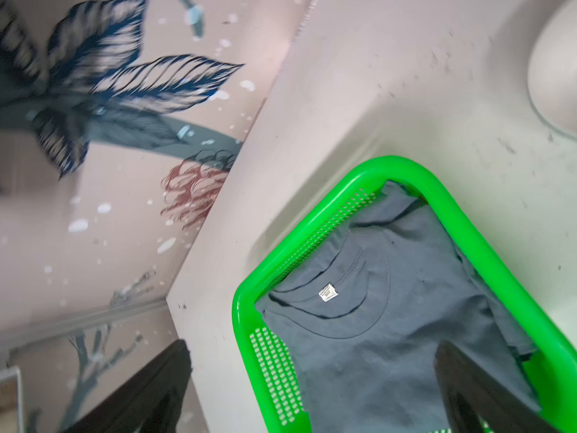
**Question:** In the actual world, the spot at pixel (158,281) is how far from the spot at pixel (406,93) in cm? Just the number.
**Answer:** 85.9

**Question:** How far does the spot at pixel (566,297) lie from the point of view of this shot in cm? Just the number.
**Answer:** 20.7

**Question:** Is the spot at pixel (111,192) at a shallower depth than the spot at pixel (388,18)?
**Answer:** no

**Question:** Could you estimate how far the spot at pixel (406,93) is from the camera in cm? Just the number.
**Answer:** 30.4

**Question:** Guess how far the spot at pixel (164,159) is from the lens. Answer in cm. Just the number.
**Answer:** 54.6

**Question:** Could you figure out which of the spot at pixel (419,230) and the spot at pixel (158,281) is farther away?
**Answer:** spot at pixel (158,281)

